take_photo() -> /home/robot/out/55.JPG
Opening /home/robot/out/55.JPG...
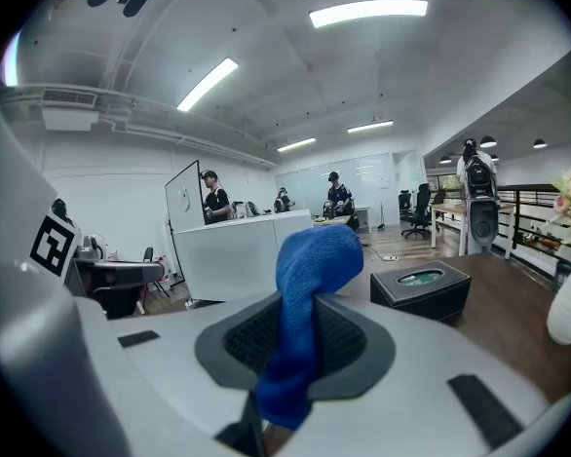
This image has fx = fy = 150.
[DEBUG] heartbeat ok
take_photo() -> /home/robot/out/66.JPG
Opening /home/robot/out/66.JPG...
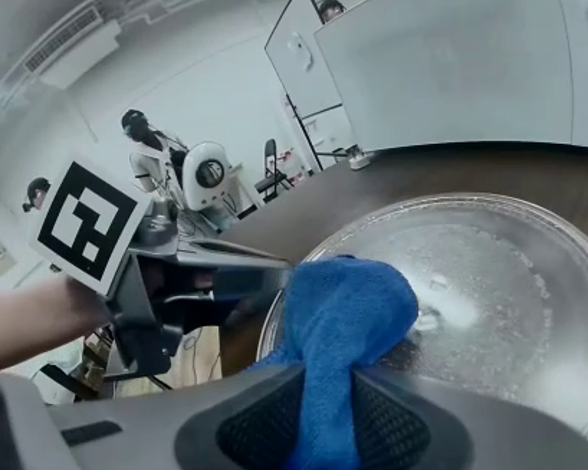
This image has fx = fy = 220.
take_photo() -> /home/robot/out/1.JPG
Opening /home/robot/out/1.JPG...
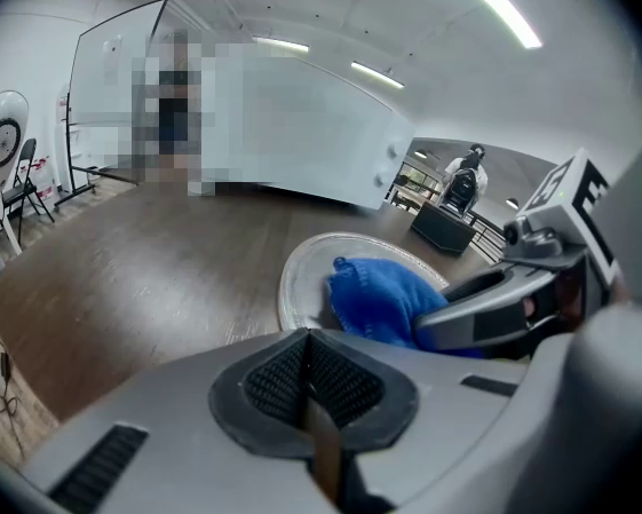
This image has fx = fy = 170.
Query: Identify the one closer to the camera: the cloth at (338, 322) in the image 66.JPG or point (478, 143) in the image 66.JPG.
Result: cloth at (338, 322) in the image 66.JPG
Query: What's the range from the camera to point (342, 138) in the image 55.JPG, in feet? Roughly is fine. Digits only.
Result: 14
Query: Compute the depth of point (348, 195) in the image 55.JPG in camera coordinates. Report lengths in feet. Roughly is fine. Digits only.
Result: 8
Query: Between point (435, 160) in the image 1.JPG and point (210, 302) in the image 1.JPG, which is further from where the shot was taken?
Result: point (435, 160) in the image 1.JPG
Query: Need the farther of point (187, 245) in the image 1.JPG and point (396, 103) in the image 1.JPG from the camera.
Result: point (396, 103) in the image 1.JPG
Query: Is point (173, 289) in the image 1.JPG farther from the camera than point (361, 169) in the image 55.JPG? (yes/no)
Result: No
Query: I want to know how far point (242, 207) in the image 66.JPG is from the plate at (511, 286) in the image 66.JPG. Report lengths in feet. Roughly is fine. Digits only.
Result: 10
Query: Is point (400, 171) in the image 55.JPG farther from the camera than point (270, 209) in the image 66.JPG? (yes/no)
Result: Yes
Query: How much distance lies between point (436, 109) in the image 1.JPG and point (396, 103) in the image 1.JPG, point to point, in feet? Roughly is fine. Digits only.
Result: 4
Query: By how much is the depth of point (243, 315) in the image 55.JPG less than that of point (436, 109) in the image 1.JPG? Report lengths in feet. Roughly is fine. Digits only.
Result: 10
